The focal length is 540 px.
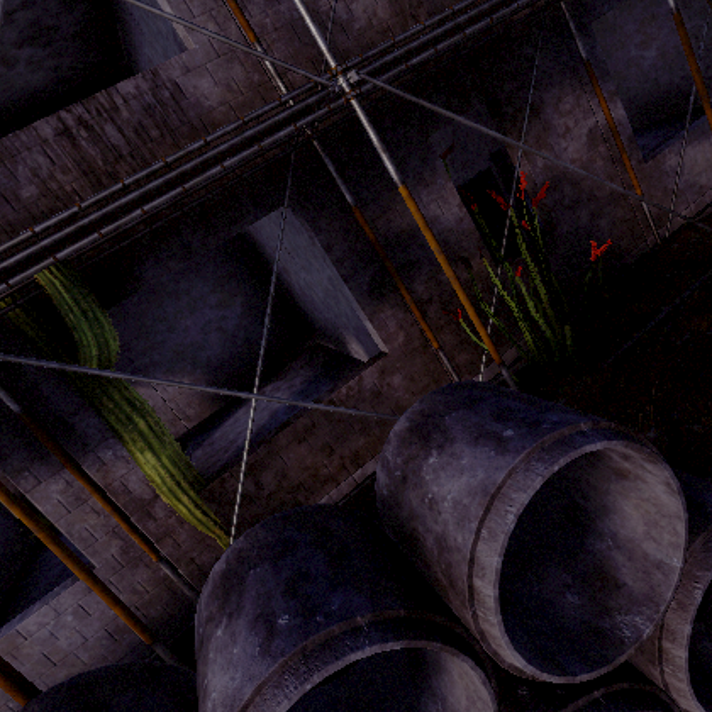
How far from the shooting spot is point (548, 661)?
2.43 metres

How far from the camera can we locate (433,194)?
6927 mm

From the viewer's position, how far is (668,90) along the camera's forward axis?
1436 cm

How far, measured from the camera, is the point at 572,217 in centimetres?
759

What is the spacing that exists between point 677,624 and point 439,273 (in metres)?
5.18

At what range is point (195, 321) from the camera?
14.0 m

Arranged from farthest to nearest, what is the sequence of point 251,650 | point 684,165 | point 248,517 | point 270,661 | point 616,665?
point 684,165 > point 248,517 > point 616,665 > point 251,650 > point 270,661

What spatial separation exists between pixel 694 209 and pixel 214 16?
296 inches

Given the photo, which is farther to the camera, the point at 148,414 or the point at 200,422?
the point at 200,422

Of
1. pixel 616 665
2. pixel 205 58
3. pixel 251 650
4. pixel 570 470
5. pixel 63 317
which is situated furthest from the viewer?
pixel 205 58

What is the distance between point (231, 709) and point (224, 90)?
5.87 m

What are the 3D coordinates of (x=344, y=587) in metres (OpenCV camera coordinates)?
(-0.03, 0.99, 2.37)

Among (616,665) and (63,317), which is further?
(63,317)

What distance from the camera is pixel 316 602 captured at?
2.31 metres

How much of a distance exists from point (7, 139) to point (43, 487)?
3445mm

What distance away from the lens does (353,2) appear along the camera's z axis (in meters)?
6.36

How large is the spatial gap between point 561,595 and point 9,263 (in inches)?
170

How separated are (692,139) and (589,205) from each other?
239cm

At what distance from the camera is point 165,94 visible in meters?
5.95

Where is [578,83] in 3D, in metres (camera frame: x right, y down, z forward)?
(3.21, -3.91, 7.36)

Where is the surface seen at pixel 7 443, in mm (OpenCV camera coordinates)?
(-3419, 866, 5955)

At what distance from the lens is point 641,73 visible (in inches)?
582

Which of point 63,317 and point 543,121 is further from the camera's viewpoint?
point 543,121
